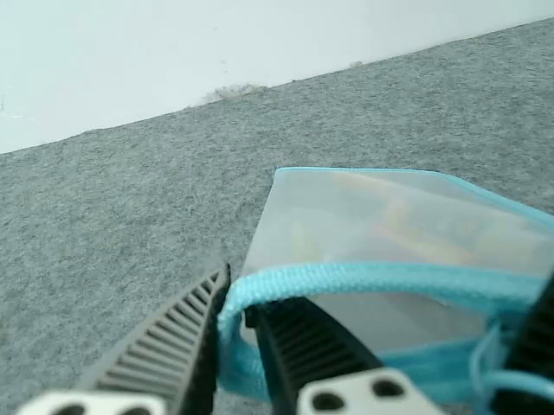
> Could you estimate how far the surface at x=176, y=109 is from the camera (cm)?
39.9
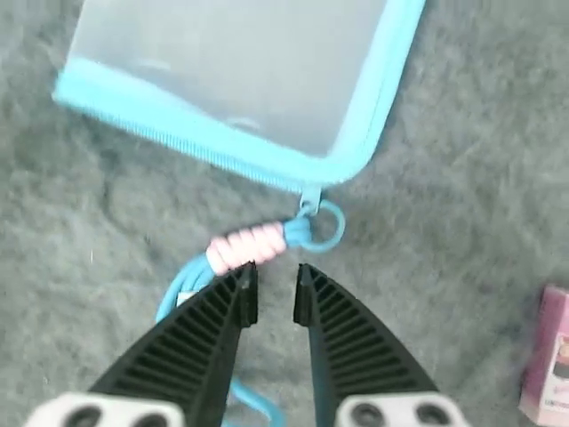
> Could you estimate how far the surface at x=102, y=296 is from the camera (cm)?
18.2
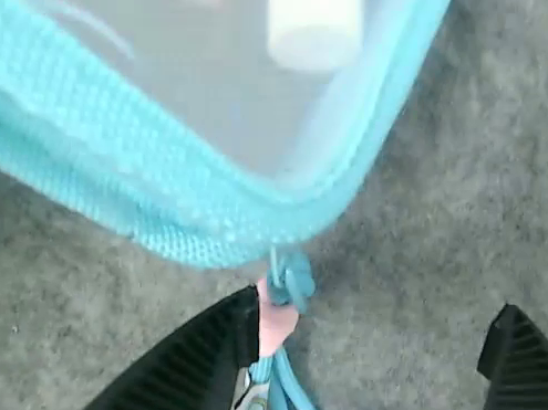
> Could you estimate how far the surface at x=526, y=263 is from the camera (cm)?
18.3
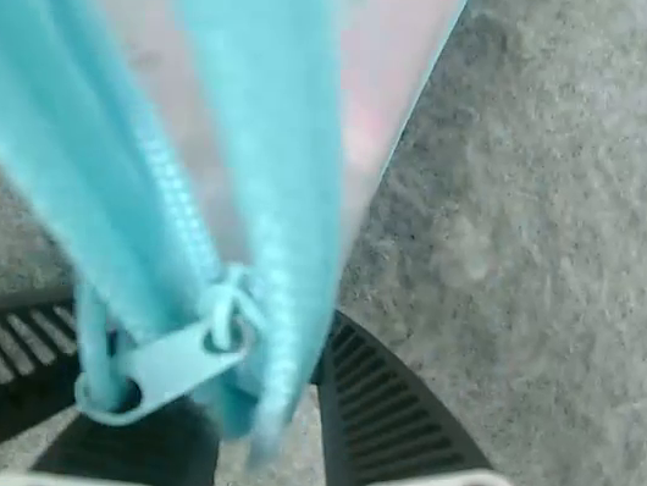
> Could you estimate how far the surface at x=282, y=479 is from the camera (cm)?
21.1
